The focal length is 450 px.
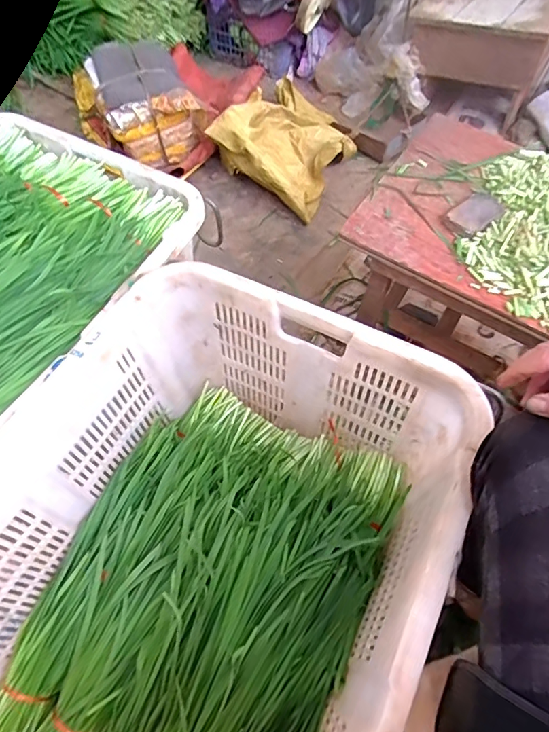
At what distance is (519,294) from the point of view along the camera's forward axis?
60.3cm

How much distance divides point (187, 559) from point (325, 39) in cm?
197.7

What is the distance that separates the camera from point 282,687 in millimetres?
535

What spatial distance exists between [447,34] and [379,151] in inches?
20.88

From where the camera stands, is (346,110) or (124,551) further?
(346,110)

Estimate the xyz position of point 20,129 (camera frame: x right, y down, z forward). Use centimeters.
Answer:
(-47.1, -43.9, 82.9)

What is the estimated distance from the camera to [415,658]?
0.366 metres

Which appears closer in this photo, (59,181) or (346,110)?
(59,181)

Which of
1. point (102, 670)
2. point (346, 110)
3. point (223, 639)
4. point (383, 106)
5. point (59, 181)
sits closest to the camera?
point (223, 639)

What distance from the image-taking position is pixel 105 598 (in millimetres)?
615

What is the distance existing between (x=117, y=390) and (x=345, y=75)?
5.670 ft

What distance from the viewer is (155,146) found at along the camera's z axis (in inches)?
52.14

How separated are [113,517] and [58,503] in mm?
83

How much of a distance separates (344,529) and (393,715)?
242 mm

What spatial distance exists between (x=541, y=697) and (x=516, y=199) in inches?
25.03

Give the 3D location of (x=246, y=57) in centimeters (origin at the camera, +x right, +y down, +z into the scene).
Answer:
(-11.8, -129.6, 187.8)

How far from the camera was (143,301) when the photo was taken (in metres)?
0.601

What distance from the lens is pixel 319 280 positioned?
115.5 centimetres

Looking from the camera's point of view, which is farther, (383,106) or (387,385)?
(383,106)

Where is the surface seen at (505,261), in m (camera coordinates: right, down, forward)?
(0.320, -0.145, 0.619)

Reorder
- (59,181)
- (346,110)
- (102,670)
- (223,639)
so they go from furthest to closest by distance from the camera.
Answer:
1. (346,110)
2. (59,181)
3. (102,670)
4. (223,639)

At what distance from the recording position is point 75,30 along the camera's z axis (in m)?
1.584

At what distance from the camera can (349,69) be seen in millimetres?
1761
